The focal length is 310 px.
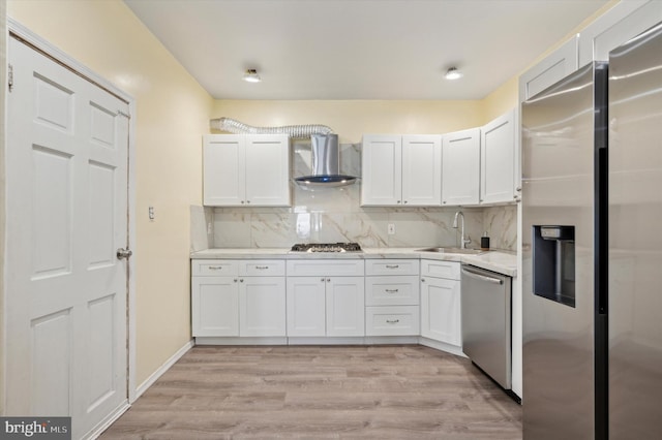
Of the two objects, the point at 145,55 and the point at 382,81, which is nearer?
the point at 145,55

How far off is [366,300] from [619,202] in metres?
2.34

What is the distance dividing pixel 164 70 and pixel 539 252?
2.92m

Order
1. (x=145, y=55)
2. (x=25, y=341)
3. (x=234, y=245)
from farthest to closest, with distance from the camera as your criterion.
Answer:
(x=234, y=245)
(x=145, y=55)
(x=25, y=341)

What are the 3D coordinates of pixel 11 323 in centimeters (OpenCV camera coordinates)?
(-134, 44, 131)

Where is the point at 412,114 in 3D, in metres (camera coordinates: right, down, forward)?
(0.97, -1.26, 3.73)

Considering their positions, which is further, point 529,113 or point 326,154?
point 326,154

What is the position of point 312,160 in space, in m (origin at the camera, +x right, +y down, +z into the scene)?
(-0.20, -0.65, 3.44)

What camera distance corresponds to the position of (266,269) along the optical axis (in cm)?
313

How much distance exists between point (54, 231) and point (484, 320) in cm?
277

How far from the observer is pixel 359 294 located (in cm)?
313

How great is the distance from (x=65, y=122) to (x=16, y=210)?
1.71 ft

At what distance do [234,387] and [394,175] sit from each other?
2510 millimetres

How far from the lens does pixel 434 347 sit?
3.07 metres

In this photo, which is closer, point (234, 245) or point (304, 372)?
point (304, 372)

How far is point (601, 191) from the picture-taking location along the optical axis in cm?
113

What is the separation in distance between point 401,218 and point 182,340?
2.65m

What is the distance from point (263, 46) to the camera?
8.38ft

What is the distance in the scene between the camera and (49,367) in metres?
1.50

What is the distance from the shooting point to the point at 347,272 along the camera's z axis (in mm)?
3129

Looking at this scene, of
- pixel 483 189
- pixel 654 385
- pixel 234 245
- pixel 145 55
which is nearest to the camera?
pixel 654 385

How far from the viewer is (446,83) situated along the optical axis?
3254mm

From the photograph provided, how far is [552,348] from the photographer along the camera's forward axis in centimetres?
135
